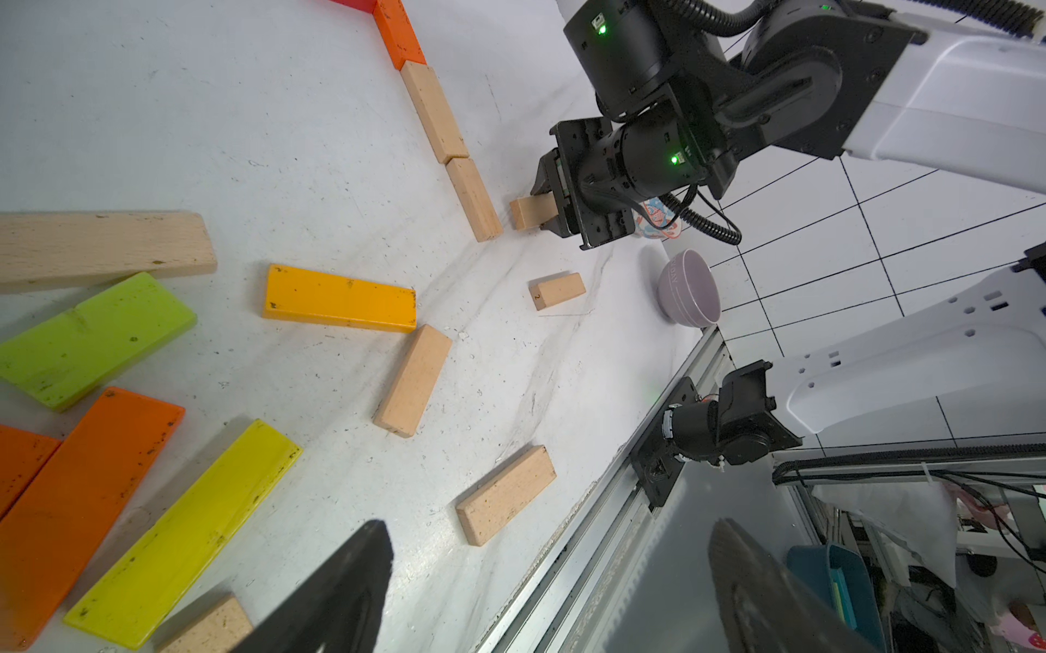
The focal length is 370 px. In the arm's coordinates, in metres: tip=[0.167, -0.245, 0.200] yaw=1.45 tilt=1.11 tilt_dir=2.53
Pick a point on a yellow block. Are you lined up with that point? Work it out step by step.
Yellow block: at (188, 533)
Going straight down, the gripper lands at: (327, 523)
Gap right in the image ≈ -0.061 m
Gap up in the image ≈ -0.002 m
Image right, in the arm's axes = (cos(yaw), sin(yaw)) = (cos(1.45), sin(1.45)) = (0.121, 0.993)
Image up, in the arm's axes = (-sin(yaw), cos(yaw)) = (-0.993, 0.121)
Move = gap right × image right + gap up × image up = -0.061 × (0.121, 0.993) + (-0.002) × (-0.993, 0.121) = (-0.005, -0.061) m
New position = tip + move = (0.167, -0.245) + (-0.005, -0.061) = (0.162, -0.306) m
Distance to move = √((-0.005)² + (-0.061)²) = 0.061 m
Lined up (within 0.02 m)? 0.061 ≥ 0.02, so no
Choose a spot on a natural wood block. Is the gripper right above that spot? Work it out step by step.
Natural wood block: at (529, 213)
Going straight down, the gripper lands at: (327, 523)
Gap right in the image ≈ 0.125 m
Gap up in the image ≈ 0.271 m
Image right, in the arm's axes = (cos(yaw), sin(yaw)) = (cos(1.45), sin(1.45)) = (0.121, 0.993)
Image up, in the arm's axes = (-sin(yaw), cos(yaw)) = (-0.993, 0.121)
Move = gap right × image right + gap up × image up = 0.125 × (0.121, 0.993) + 0.271 × (-0.993, 0.121) = (-0.254, 0.157) m
New position = tip + move = (0.167, -0.245) + (-0.254, 0.157) = (-0.087, -0.088) m
Distance to move = √((-0.254)² + 0.157²) = 0.299 m
Lined up (within 0.02 m)? 0.299 ≥ 0.02, so no
